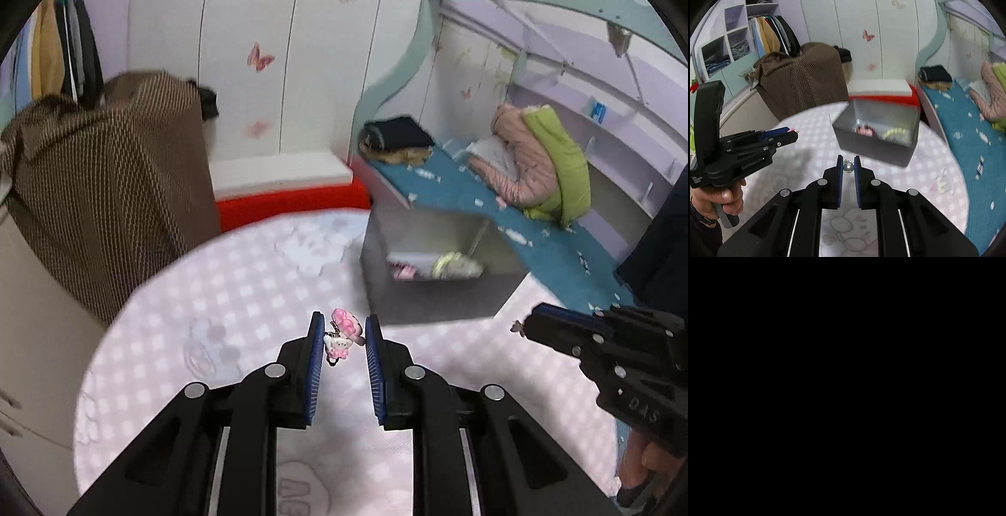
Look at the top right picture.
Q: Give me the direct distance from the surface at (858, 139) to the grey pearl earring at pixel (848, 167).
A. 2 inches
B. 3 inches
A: B
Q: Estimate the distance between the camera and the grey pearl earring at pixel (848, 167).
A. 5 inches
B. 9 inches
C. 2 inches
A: A
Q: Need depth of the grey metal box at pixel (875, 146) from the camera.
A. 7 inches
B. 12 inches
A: A
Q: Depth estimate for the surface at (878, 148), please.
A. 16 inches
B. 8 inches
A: B
